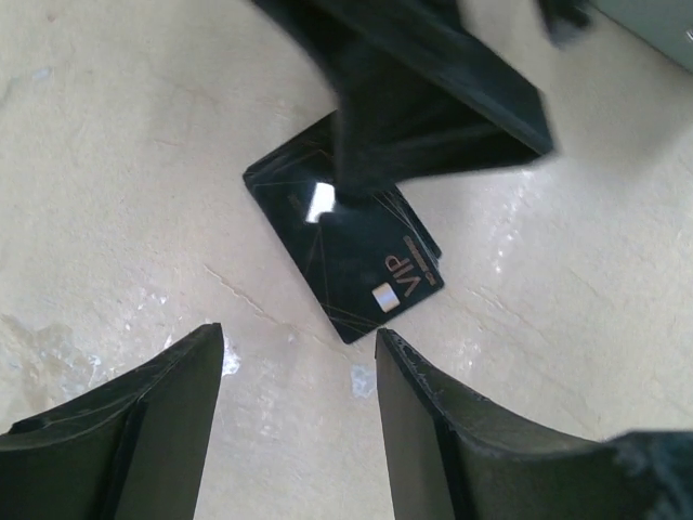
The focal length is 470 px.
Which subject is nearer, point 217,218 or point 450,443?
point 450,443

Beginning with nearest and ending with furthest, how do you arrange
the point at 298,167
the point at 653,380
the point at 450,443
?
the point at 450,443
the point at 298,167
the point at 653,380

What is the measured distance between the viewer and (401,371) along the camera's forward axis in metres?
0.107

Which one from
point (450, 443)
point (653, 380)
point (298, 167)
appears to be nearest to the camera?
point (450, 443)

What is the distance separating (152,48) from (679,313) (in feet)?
0.930

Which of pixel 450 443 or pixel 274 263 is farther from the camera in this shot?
pixel 274 263

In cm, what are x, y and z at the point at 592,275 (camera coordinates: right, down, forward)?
(11.8, 0.8, 22.8)

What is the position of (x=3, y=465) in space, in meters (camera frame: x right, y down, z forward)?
(-0.034, 0.020, 0.044)

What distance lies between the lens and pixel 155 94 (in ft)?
0.709

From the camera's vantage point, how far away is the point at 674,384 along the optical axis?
0.764 feet

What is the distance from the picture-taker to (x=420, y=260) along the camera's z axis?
0.701ft

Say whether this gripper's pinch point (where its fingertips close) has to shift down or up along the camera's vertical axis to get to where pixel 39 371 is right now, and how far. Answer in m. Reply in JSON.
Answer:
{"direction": "down", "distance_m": 0.029}

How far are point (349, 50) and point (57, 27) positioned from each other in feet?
0.611

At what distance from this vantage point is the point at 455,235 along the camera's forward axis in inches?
8.85

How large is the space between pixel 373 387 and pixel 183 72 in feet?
0.577

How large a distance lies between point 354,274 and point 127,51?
5.93 inches

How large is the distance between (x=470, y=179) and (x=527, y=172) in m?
0.027

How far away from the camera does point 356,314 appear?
0.213 meters

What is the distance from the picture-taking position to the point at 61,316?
0.219 meters

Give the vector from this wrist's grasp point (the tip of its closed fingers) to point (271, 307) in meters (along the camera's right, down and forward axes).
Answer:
(-0.021, -0.003, 0.075)

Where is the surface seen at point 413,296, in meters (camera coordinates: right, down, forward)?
(0.030, 0.017, 0.214)

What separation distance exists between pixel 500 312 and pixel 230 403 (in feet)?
0.455

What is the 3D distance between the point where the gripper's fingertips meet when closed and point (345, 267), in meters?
0.070

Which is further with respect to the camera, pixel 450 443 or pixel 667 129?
pixel 667 129

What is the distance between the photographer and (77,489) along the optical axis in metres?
0.058

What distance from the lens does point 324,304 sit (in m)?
0.213

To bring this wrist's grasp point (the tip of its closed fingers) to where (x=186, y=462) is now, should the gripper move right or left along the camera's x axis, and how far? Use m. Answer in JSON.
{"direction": "left", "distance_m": 0.022}
